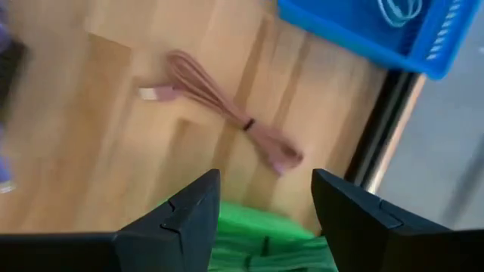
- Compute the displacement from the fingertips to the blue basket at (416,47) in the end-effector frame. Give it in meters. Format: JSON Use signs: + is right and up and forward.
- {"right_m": 0.147, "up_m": 0.054, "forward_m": 0.145}
